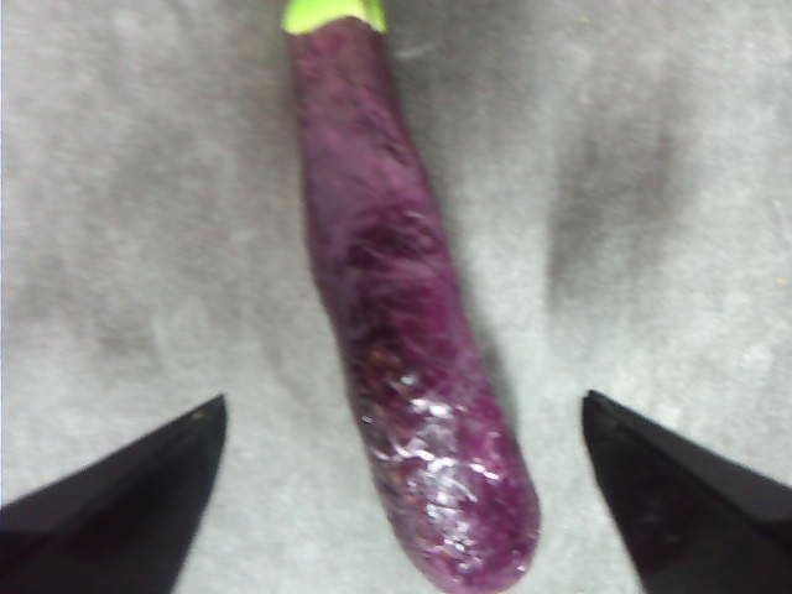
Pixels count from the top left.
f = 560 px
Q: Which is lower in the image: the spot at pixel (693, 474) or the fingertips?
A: The spot at pixel (693, 474).
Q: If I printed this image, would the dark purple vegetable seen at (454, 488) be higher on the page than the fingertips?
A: No.
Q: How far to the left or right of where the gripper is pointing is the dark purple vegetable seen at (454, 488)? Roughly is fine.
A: 0.01 m to the right.
